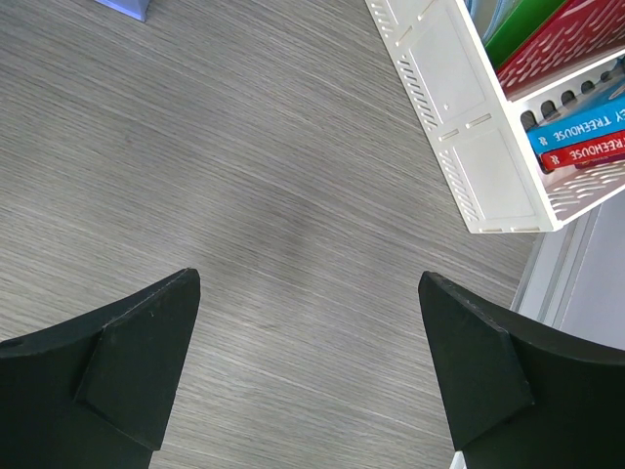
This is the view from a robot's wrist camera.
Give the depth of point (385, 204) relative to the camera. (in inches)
That's 12.1 inches.
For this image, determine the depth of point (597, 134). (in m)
The depth is 0.273 meters.
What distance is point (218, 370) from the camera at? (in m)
0.279 meters.
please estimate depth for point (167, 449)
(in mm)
Estimated at 271 millimeters.
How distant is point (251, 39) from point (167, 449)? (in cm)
I get 30.7 centimeters.
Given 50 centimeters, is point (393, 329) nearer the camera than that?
yes
